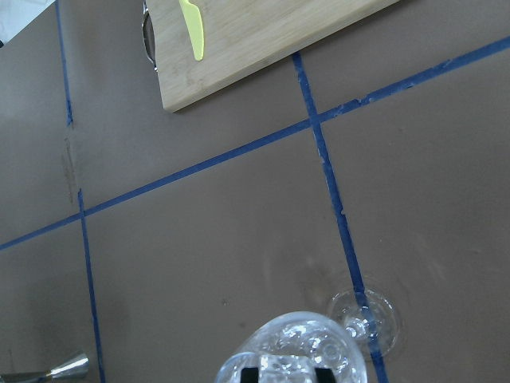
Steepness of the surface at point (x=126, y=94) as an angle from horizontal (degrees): 0
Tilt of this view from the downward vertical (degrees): 30
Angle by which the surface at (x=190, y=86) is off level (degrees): 1
